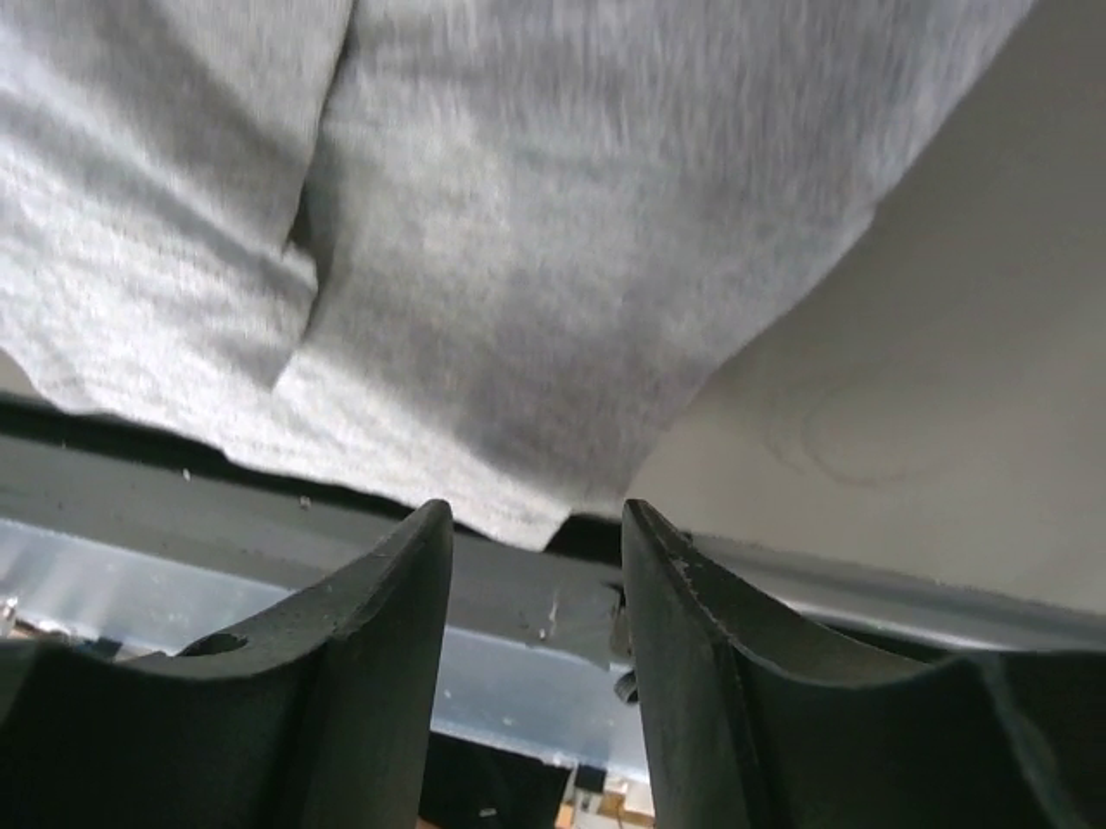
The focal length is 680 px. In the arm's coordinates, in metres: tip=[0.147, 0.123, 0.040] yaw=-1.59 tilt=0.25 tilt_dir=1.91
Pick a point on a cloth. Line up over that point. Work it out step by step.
Cloth: pixel (565, 199)
Spot straight below the gripper: (566, 402)
Error right in the picture ≈ -0.001 m
Error up in the picture ≈ 0.062 m
Picture right, in the arm's axes = (cos(yaw), sin(yaw)) = (cos(-1.59), sin(-1.59)) = (-0.019, -1.000)
Picture up, in the arm's axes = (-sin(yaw), cos(yaw)) = (1.000, -0.019)
Move = error right × picture right + error up × picture up = -0.001 × (-0.019, -1.000) + 0.062 × (1.000, -0.019) = (0.062, 0.000) m
Target = tip + move = (0.147, 0.123) + (0.062, 0.000) = (0.209, 0.123) m
Distance to move = √(0.062² + 0.000²) = 0.062 m
Lined up to begin with (within 0.02 m)? 0.062 ≥ 0.02, so no
